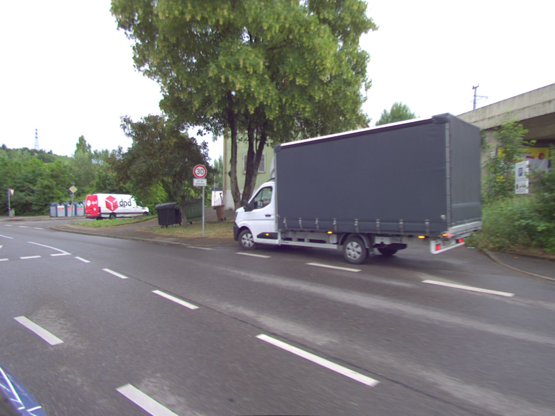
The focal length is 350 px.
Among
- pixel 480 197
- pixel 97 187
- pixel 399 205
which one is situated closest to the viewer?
pixel 399 205

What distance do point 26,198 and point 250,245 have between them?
49.0m

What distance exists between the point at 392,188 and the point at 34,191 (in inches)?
1986

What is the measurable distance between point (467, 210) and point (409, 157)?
1.74 meters

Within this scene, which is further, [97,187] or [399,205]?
[97,187]

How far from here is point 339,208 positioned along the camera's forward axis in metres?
8.75

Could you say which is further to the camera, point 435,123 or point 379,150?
point 379,150

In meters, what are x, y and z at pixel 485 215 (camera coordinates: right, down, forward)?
(6.14, 0.23, 10.14)

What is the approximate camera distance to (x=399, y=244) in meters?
8.66

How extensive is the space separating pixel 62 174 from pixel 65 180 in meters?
1.72

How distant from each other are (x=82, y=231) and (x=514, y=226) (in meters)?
22.9

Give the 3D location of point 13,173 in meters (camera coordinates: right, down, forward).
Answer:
(-37.67, -4.79, 49.77)

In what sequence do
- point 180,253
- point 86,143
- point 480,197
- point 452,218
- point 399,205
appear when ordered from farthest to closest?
point 86,143 > point 180,253 > point 480,197 > point 399,205 > point 452,218

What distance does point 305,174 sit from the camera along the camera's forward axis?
9.42 metres

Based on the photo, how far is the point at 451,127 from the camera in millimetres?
6900

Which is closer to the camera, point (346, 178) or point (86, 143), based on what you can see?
point (346, 178)

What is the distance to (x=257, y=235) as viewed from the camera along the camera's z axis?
36.8 feet

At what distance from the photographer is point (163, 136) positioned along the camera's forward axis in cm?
1871

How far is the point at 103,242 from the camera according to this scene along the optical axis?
16013 millimetres

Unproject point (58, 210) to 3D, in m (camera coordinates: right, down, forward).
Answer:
(-25.17, 0.32, 40.08)

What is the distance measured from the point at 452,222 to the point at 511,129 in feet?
35.4

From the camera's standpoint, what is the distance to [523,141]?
1453cm

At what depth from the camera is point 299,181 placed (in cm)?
963
